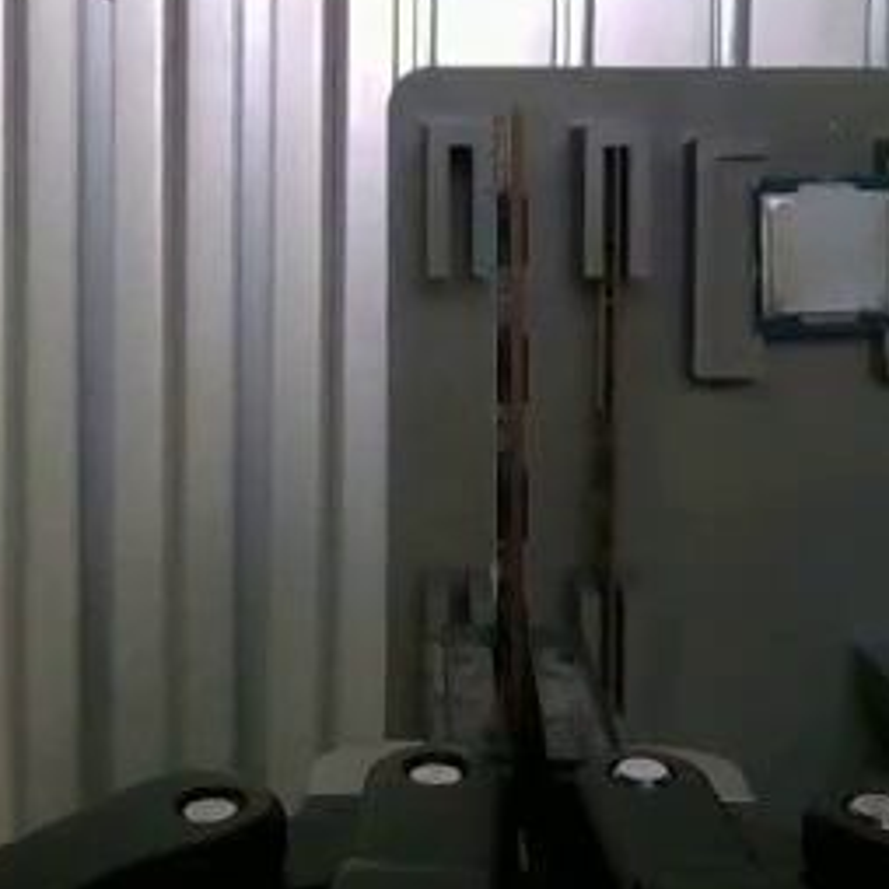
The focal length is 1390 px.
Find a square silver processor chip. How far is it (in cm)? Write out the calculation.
Position in the image: (820, 229)
Edge pixels: (827, 183), (827, 330)
Apparent span = 330 - 183 = 147 px
Physical span ≈ 3.5 cm
Distance from the camera = focal length * physical span / apparent span = 1390 * 3.5 / 147 = 33.1 cm
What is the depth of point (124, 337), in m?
0.346
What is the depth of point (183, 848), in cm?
10.1
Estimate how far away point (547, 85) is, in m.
0.337
